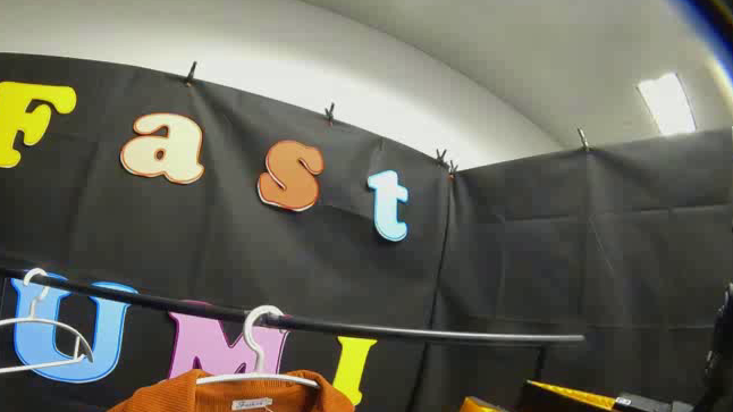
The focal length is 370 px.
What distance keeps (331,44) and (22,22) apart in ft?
5.127

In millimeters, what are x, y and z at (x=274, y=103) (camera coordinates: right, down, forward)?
(-274, -381, 1117)

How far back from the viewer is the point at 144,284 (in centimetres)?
72.2

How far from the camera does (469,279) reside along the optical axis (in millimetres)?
1017

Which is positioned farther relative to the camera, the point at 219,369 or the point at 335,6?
the point at 335,6

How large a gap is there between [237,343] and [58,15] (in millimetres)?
1809

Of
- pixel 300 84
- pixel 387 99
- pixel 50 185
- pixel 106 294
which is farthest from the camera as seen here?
pixel 387 99

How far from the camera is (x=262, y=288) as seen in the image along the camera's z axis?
898 mm

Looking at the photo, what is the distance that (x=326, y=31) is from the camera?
181.6 cm

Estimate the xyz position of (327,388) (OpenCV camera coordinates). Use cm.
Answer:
(-3.4, 26.4, 41.5)

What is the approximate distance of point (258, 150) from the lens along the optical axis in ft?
3.367

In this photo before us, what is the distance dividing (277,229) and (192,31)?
1204 mm

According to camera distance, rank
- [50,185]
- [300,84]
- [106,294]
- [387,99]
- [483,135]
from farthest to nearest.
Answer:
[483,135]
[387,99]
[300,84]
[50,185]
[106,294]

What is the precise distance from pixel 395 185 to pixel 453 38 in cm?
141.8

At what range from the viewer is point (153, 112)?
0.878 m

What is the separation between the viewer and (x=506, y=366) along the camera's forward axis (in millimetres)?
887

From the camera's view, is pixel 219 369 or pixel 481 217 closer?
pixel 219 369

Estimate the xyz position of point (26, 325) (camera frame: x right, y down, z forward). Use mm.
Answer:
(-753, 299, 509)

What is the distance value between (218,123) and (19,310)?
31.92 inches

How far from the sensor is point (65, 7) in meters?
1.059

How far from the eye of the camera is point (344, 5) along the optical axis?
189.5 cm

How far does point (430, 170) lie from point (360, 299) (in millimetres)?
566

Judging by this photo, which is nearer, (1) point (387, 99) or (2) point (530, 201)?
(2) point (530, 201)
